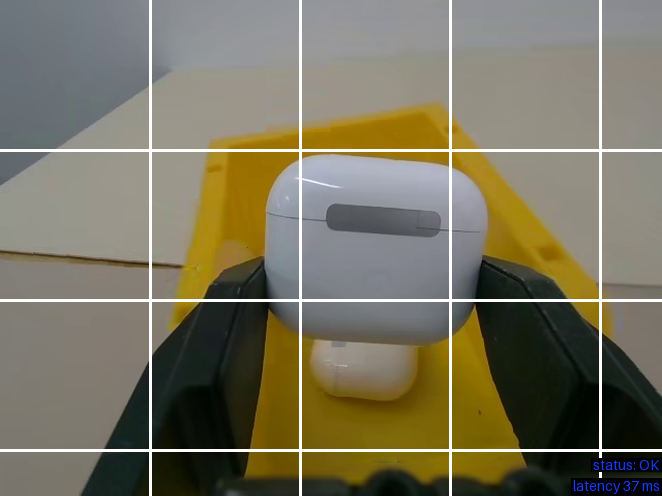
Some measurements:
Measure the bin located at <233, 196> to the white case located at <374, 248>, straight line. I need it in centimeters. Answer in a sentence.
From the bin located at <233, 196> to the white case located at <374, 248> it is 10.5 centimetres.
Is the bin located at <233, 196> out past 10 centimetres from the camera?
Yes.
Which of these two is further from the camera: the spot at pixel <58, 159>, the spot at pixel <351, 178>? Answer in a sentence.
As for the spot at pixel <58, 159> and the spot at pixel <351, 178>, the farther away is the spot at pixel <58, 159>.
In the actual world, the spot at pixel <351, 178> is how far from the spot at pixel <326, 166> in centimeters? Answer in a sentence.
Going straight from the spot at pixel <351, 178> to the spot at pixel <326, 166> covers 0.6 centimetres.
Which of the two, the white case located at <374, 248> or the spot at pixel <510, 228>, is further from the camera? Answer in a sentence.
Between the white case located at <374, 248> and the spot at pixel <510, 228>, the more distant from the lens is the spot at pixel <510, 228>.
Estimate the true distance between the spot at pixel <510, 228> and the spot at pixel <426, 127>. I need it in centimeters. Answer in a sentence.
The Euclidean distance from the spot at pixel <510, 228> to the spot at pixel <426, 127> measures 7.7 centimetres.
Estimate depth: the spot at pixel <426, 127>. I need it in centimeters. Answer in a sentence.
The picture puts the spot at pixel <426, 127> at a depth of 17.8 centimetres.
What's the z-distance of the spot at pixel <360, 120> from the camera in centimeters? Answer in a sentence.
The range from the camera to the spot at pixel <360, 120> is 17.9 centimetres.
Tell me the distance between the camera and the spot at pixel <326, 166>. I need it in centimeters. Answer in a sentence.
Measured from the camera, the spot at pixel <326, 166> is 8.7 centimetres away.
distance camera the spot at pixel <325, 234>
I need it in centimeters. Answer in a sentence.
Along the camera's viewing axis, the spot at pixel <325, 234> is 8.6 centimetres out.
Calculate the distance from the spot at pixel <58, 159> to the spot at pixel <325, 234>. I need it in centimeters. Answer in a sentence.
The segment joining the spot at pixel <58, 159> and the spot at pixel <325, 234> has a length of 45.0 centimetres.
